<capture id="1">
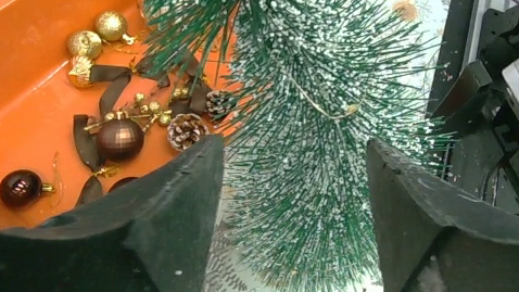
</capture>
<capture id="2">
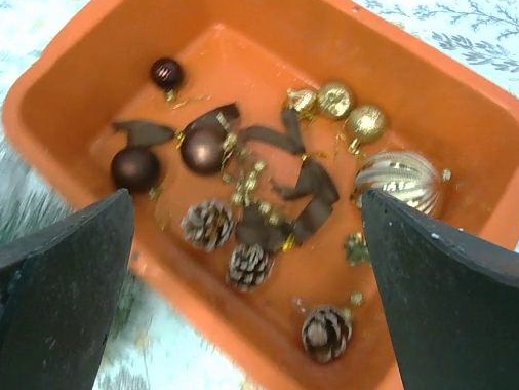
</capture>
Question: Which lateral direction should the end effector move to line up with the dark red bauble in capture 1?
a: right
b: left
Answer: b

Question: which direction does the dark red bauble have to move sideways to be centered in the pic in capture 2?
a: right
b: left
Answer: a

